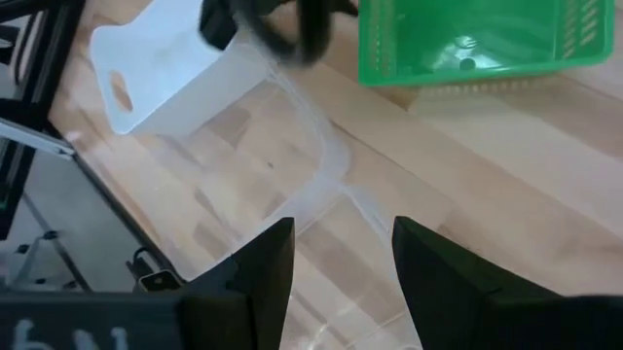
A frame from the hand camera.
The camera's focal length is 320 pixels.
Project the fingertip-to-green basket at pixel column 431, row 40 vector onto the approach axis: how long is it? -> approx. 205 mm
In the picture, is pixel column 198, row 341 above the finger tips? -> no
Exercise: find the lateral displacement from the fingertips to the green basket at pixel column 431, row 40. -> right by 89 mm
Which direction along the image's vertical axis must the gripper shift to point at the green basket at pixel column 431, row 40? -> up
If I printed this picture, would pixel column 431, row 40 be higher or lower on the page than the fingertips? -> higher
